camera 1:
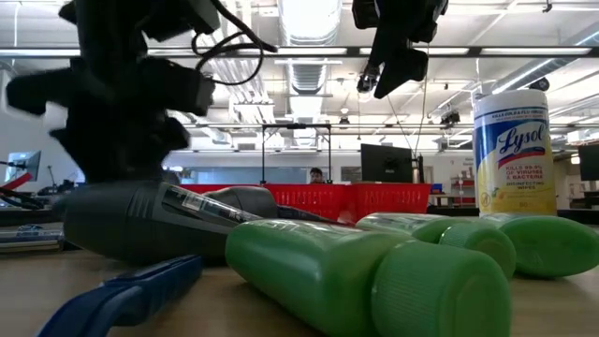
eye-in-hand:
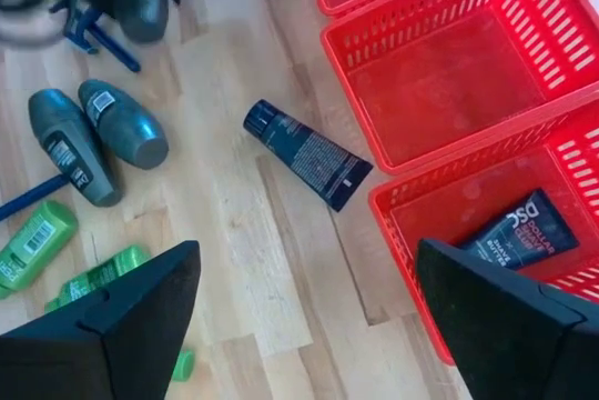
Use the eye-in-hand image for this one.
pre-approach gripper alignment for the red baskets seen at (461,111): 0.126 m to the right, 0.023 m up.
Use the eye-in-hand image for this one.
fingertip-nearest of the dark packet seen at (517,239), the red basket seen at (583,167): The dark packet.
